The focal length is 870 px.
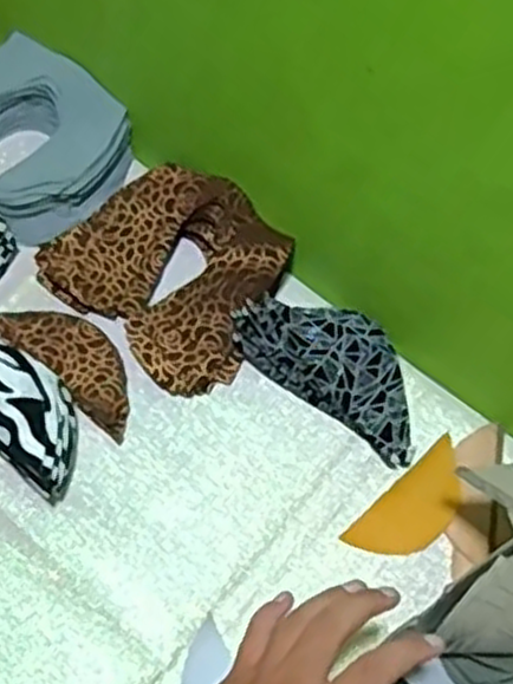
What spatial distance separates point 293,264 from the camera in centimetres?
66.0

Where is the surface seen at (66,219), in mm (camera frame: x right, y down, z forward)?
(-141, -91, 643)

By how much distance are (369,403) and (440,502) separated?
8.1cm

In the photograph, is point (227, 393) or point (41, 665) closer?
point (41, 665)

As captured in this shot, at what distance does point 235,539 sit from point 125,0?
14.37 inches

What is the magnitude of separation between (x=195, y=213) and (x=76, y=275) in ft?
0.327

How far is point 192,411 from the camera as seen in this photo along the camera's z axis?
61.1 centimetres

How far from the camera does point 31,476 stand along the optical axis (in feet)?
1.740

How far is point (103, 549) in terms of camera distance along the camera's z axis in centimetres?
55.5

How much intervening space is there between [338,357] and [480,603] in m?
0.208

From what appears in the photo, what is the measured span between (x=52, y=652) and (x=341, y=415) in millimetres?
250

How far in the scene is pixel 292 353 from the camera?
61.4 centimetres

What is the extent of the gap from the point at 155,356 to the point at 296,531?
0.152 meters

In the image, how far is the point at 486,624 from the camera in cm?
46.0

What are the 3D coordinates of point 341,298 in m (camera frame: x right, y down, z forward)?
(0.060, -0.030, 0.656)

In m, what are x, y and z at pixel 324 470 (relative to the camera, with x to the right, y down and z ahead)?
(0.046, 0.090, 0.610)

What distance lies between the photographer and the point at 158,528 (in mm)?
568

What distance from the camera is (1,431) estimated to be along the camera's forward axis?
1.742 feet

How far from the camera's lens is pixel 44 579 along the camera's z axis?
54.0cm
